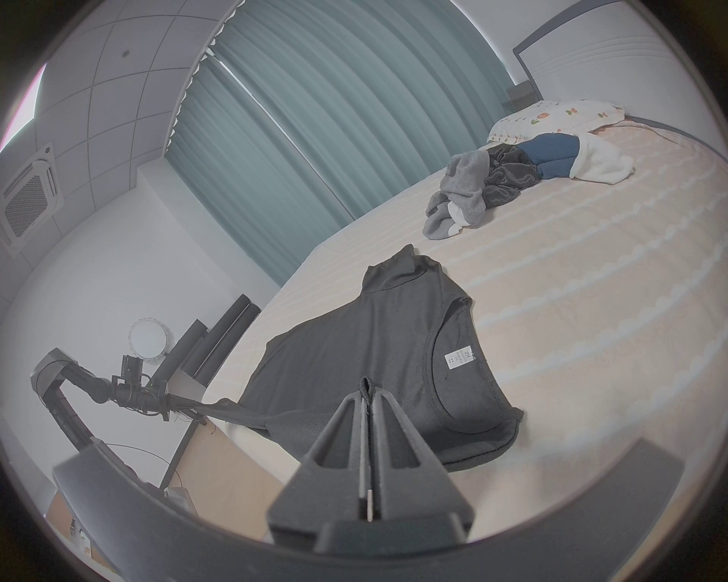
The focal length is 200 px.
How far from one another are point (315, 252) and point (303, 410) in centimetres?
136.7

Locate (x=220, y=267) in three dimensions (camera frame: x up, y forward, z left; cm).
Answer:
(29.9, 213.5, 180.7)

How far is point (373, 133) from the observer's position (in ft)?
3.646

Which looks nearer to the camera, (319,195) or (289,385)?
(289,385)

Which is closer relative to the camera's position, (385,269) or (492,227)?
(492,227)

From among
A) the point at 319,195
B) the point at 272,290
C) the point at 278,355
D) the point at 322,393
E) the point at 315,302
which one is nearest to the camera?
the point at 322,393

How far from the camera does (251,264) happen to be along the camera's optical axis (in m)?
2.442

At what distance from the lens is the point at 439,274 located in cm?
32.0

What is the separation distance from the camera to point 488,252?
0.301 metres

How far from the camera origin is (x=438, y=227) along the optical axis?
1.512 feet

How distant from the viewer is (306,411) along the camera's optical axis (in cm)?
28.1

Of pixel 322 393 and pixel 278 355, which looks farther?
pixel 278 355

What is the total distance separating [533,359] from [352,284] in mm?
465

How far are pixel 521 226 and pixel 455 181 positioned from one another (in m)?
0.181

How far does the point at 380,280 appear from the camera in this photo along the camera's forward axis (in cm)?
43.2

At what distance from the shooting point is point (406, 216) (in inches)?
28.25

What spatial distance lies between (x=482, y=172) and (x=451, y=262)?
24.3 centimetres

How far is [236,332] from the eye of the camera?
208.3 cm

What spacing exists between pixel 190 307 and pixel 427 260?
2588mm

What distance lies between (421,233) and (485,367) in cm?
42.0

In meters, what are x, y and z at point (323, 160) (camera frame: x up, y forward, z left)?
(1.002, 1.329, 0.308)

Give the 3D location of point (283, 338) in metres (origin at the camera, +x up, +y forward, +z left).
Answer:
(-0.149, 0.581, 0.252)

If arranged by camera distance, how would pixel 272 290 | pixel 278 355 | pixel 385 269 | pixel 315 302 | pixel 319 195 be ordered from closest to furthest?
pixel 385 269 → pixel 278 355 → pixel 315 302 → pixel 319 195 → pixel 272 290
